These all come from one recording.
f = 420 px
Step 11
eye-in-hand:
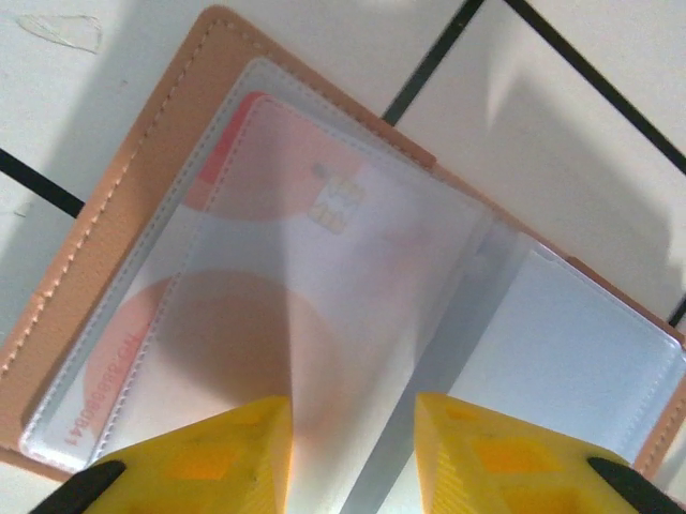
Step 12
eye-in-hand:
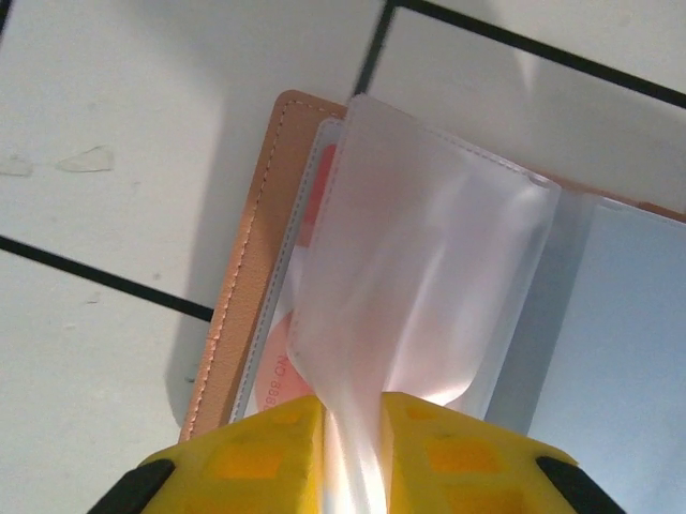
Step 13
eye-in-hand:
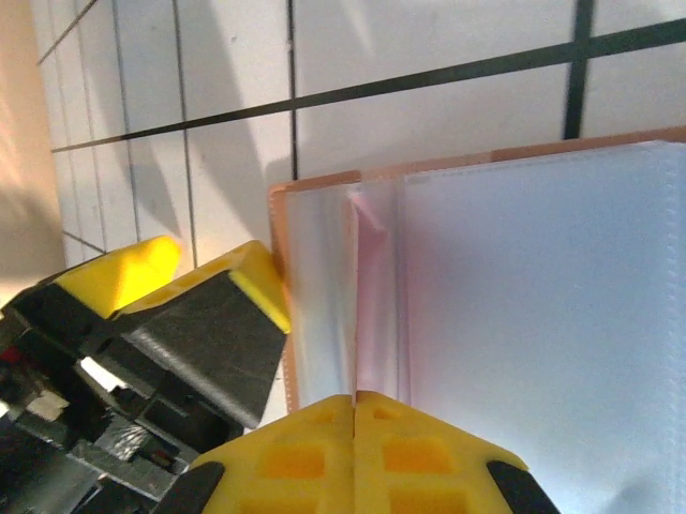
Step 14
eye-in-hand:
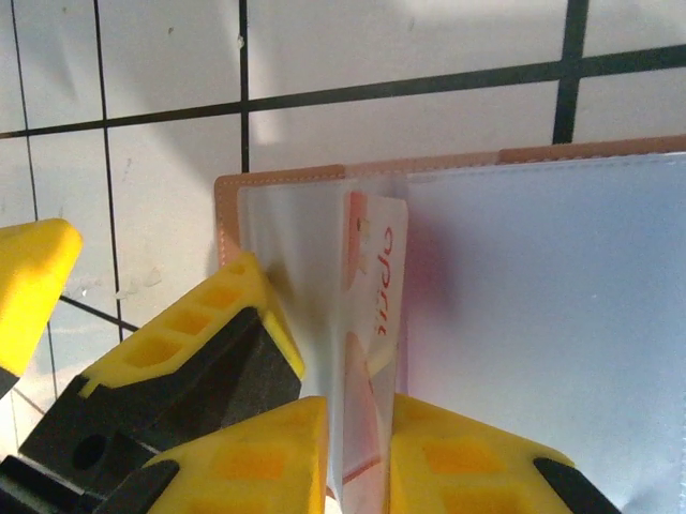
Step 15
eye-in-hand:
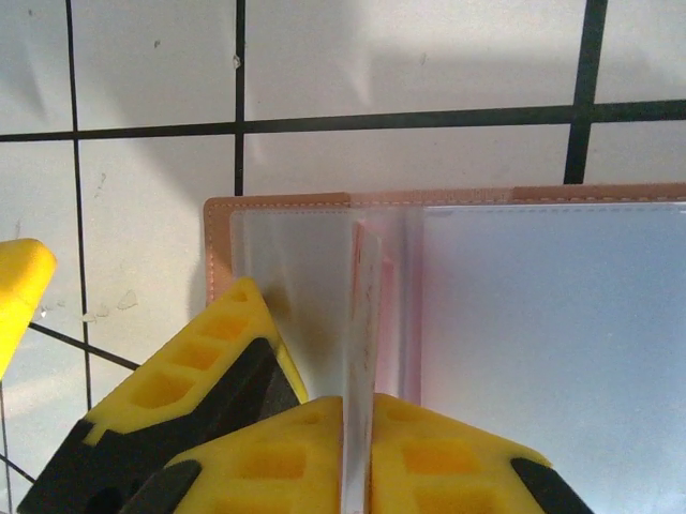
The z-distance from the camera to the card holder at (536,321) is four inches.
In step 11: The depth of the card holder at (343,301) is four inches.
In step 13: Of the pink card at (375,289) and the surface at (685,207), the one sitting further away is the pink card at (375,289).
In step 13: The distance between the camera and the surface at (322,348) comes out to six inches.
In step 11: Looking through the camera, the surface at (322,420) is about four inches away.
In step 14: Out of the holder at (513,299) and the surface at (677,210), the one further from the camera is the holder at (513,299).
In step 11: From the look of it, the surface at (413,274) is four inches from the camera.
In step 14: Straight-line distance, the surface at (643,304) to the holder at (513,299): one inch.
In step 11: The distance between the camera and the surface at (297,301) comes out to four inches.
